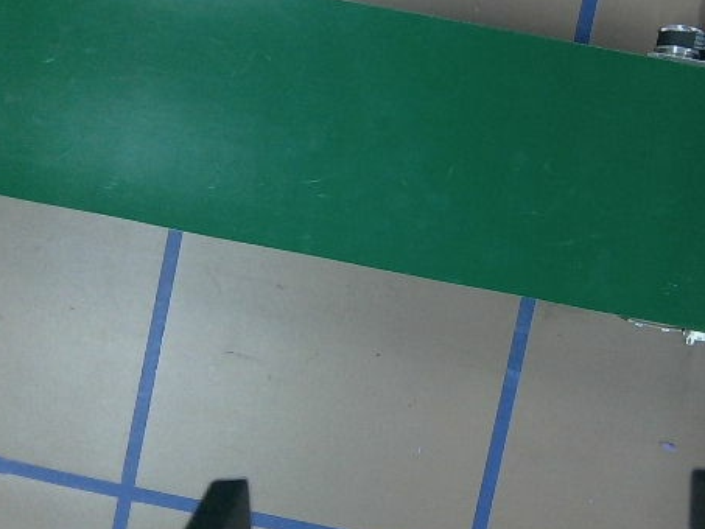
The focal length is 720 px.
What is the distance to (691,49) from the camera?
0.406 metres

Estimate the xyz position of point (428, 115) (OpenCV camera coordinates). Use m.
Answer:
(0.044, -0.086, 0.408)

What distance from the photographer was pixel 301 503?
1.685 ft

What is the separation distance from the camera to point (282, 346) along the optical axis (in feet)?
1.649

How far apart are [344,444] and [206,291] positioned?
0.141 metres

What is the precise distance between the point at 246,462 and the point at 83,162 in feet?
0.752

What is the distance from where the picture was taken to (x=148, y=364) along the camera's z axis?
1.687ft

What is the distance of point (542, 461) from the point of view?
0.492m

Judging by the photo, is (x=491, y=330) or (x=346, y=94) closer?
(x=346, y=94)

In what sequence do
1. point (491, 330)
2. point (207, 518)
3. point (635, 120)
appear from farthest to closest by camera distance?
point (491, 330), point (635, 120), point (207, 518)

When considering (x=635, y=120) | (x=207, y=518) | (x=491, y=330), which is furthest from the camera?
(x=491, y=330)

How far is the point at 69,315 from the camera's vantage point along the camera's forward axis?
516 mm

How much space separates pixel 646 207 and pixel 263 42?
24.0 centimetres

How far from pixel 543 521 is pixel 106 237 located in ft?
1.173

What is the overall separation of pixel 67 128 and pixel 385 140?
18.5 cm

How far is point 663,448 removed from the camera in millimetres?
482

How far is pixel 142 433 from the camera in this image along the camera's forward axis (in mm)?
520

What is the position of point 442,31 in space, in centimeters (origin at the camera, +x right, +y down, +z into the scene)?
(5.1, -13.3, 40.2)

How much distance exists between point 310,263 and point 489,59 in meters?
0.183

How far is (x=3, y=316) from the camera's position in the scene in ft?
1.710

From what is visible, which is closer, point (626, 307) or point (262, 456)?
point (626, 307)

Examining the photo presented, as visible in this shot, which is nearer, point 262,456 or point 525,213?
point 525,213

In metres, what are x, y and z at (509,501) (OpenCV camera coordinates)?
(0.108, 0.163, 0.498)
